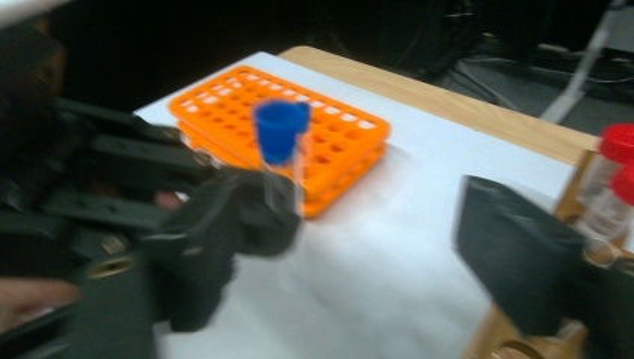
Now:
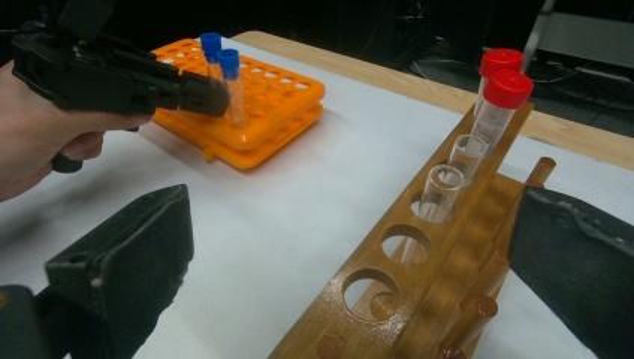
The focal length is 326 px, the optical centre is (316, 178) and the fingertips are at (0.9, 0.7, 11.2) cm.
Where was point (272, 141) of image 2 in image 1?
[337, 186]
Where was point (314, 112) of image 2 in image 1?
[378, 151]
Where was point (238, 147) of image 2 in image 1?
[306, 198]
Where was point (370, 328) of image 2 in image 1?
out of view
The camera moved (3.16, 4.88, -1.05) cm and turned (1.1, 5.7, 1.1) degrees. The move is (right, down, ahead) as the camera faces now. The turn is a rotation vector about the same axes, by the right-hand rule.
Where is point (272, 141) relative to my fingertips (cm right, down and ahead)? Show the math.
Same point in image 1: (337, 186)
Lens distortion: small
With the camera's turn undone = (337, 186) rotated by (-1.1, -5.7, -1.1) degrees = (305, 192)
Disparity in y = 192 - 141 = 51 px
Pixels from centre = 192 - 178 = 14 px
Depth = (focal length * move down - pixels from centre * move ahead) / disparity = (326 * 4.88 - 14 * (-1.05)) / 51 = (1590.88 - (-14.7)) / 51 = 1605.58 / 51 = 31.5 cm
Right of the camera = (x - centre x) * depth / focal length = (272 - 316) * 31.5 / 326 = -4.3 cm
Down from the camera = (y - centre y) * depth / focal length = (141 - 178) * 31.5 / 326 = -3.6 cm
From the fingertips = (right, down, depth) - fingertips = (-4.3, -3.6, 31.5) - (0.9, 0.7, 11.2) = (-5.2, -4.3, 20.3) cm
Between the fingers? no
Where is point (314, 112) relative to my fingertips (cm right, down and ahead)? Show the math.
Same point in image 1: (378, 151)
Lens distortion: small
With the camera's turn undone = (378, 151) rotated by (-1.1, -5.7, -1.1) degrees = (344, 157)
Disparity in y = 157 - 112 = 45 px
Pixels from centre = 157 - 178 = -21 px
Depth = (focal length * move down - pixels from centre * move ahead) / disparity = (326 * 4.88 - (-21) * (-1.05)) / 45 = (1590.88 - 22.05) / 45 = 1568.83 / 45 = 34.9 cm
Right of the camera = (x - centre x) * depth / focal length = (314 - 316) * 34.9 / 326 = -0.2 cm
Down from the camera = (y - centre y) * depth / focal length = (112 - 178) * 34.9 / 326 = -7.1 cm
From the fingertips = (right, down, depth) - fingertips = (-0.2, -7.1, 34.9) - (0.9, 0.7, 11.2) = (-1.1, -7.8, 23.7) cm
Between the fingers? no
